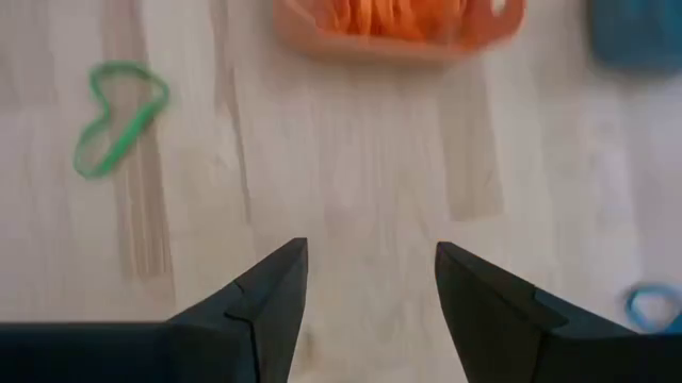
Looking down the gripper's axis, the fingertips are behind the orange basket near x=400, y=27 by 5.7 inches.
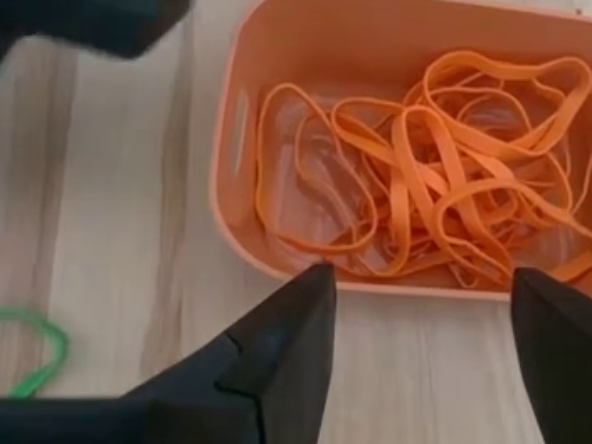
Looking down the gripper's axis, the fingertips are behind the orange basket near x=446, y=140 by 3.9 inches.
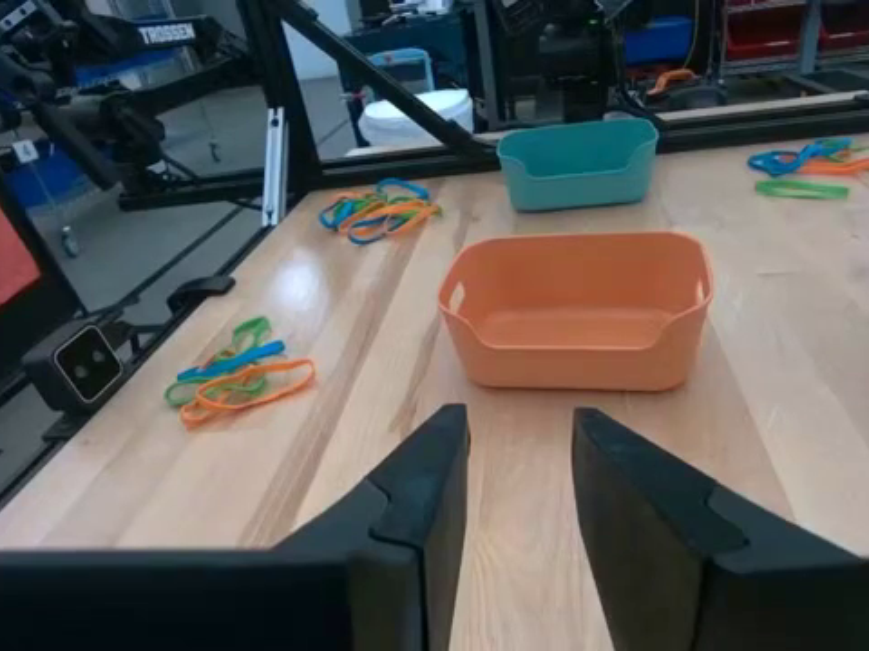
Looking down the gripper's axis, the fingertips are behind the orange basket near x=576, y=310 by 11.6 inches.
